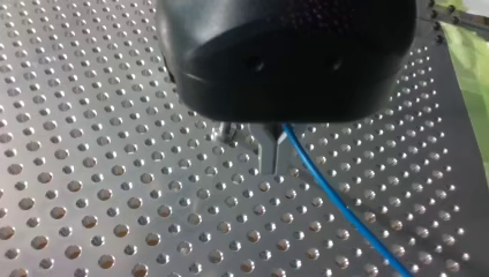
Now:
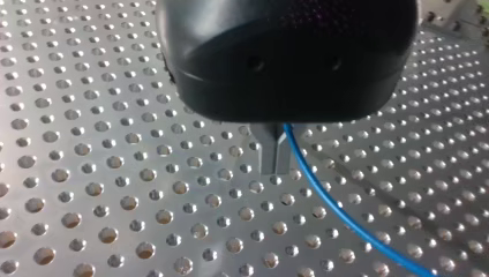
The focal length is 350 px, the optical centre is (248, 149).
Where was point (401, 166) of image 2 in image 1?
[381, 174]
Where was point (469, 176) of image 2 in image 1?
[441, 175]
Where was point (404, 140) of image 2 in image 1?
[382, 149]
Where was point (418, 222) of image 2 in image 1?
[398, 223]
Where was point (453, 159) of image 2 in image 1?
[427, 162]
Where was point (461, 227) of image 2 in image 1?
[436, 224]
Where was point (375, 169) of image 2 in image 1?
[359, 179]
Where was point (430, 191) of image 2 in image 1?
[408, 194]
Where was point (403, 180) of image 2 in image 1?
[383, 187]
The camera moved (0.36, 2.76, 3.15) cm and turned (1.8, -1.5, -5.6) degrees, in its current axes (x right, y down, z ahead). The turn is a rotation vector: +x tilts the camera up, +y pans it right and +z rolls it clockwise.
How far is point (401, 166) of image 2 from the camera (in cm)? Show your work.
In image 1: (381, 174)
Lens distortion: small
With the camera's turn undone = (381, 174) rotated by (-1.8, 1.5, 5.6) degrees = (388, 199)
Shift in y = 199 - 166 = 33 px
Pixels from centre = 199 - 149 = 50 px
Depth = (focal length * move down - pixels from centre * move ahead) / shift = (350 * 2.76 - 50 * 3.15) / 33 = (966 - 157.5) / 33 = 808.5 / 33 = 24.5 cm
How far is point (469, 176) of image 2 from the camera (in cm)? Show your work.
In image 1: (441, 175)
Lens distortion: small
With the camera's turn undone = (441, 175) rotated by (-1.8, 1.5, 5.6) degrees = (450, 206)
Shift in y = 206 - 176 = 30 px
Pixels from centre = 206 - 149 = 57 px
Depth = (focal length * move down - pixels from centre * move ahead) / shift = (350 * 2.76 - 57 * 3.15) / 30 = (966 - 179.55) / 30 = 786.45 / 30 = 26.2 cm
